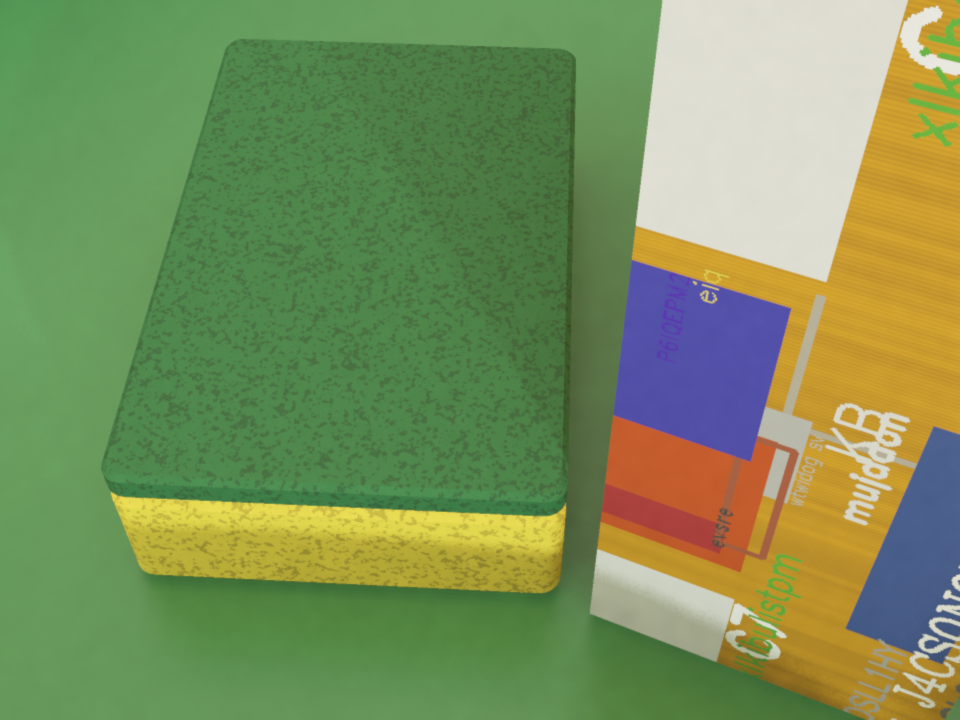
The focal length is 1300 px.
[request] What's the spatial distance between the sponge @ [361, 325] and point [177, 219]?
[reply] about 0.044 metres
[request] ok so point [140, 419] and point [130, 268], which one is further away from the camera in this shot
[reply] point [130, 268]
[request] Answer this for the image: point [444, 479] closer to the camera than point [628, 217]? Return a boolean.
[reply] true
